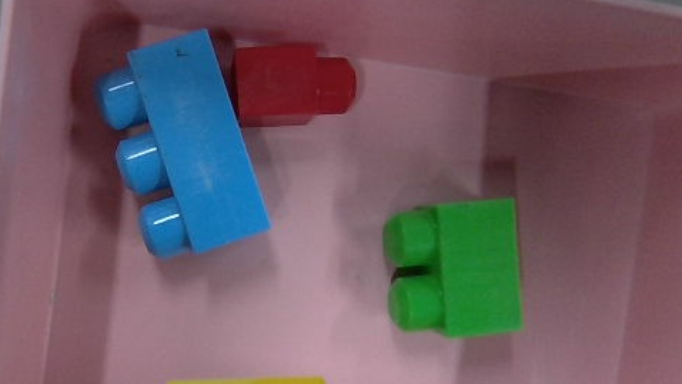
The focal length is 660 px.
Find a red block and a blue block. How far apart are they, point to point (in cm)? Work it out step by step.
Red block: pixel (284, 84), depth ≈ 28.0 cm
Blue block: pixel (193, 154), depth ≈ 26.7 cm
Offset across the image ≈ 4.9 cm
Depth offset = 28.0 − 26.7 = 1.3 cm
Straight-line distance = √(offset across the image² + depth offset²) = √(4.9² + 1.3²) = 5.1 cm
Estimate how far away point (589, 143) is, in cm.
32.0
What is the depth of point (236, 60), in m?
0.279
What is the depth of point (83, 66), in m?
0.291
